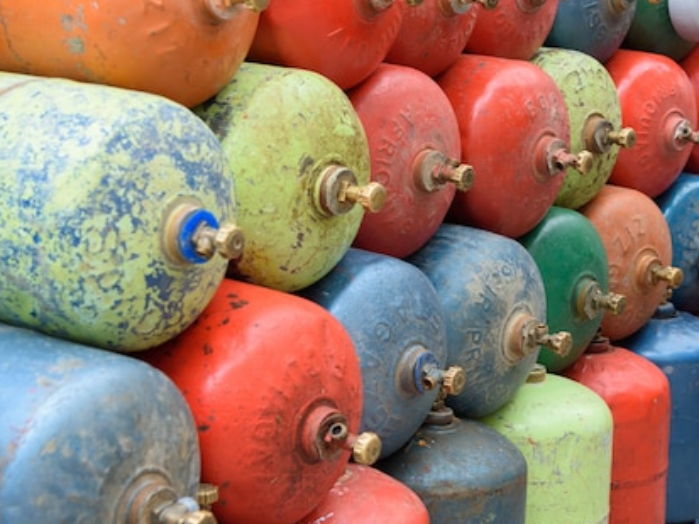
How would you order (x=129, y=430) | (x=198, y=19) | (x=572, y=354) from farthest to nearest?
(x=572, y=354)
(x=198, y=19)
(x=129, y=430)

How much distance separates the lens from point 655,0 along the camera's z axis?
3.74 meters

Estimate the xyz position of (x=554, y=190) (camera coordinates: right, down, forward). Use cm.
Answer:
(53, -18, 342)

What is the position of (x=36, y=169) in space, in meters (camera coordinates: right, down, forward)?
(-0.46, -0.14, 2.02)

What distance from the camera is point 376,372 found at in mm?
2717

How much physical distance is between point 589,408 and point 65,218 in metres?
1.71

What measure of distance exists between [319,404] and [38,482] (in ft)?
2.06

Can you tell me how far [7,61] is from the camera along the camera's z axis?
239cm

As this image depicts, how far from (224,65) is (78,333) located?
625 millimetres

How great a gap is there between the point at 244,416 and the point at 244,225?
42 centimetres

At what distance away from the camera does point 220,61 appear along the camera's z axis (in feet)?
8.00

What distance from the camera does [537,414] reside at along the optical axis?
128 inches

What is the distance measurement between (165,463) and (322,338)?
1.49ft

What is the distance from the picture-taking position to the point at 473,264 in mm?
3107

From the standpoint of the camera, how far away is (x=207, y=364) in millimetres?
2289

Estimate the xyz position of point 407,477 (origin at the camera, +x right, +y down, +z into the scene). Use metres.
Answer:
(0.12, 0.46, 2.86)

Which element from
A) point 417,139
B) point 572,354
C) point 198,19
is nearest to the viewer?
point 198,19

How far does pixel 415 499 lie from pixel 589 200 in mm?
1445

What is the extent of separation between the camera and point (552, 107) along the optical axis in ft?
11.1

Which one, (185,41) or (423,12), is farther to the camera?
(423,12)

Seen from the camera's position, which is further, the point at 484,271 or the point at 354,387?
the point at 484,271

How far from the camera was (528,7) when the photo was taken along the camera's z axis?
3.46 m

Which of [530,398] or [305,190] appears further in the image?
[530,398]
